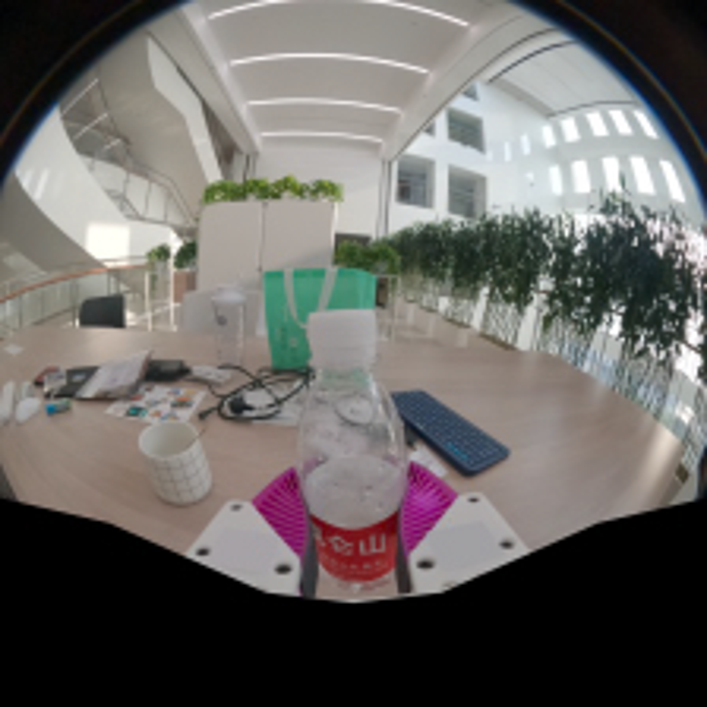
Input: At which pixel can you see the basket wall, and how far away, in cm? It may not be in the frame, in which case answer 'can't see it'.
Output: can't see it
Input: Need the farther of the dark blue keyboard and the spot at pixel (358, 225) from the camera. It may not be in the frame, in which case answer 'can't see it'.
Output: the spot at pixel (358, 225)
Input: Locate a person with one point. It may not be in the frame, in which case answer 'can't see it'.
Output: can't see it
